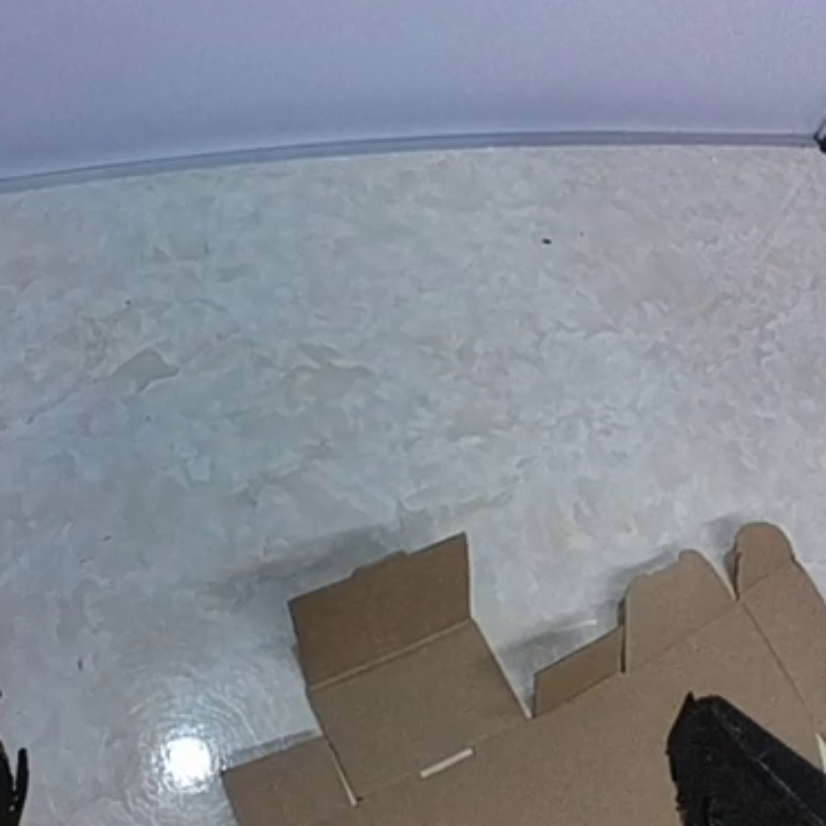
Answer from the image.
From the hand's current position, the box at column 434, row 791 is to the right.
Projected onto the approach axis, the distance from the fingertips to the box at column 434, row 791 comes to 6in.
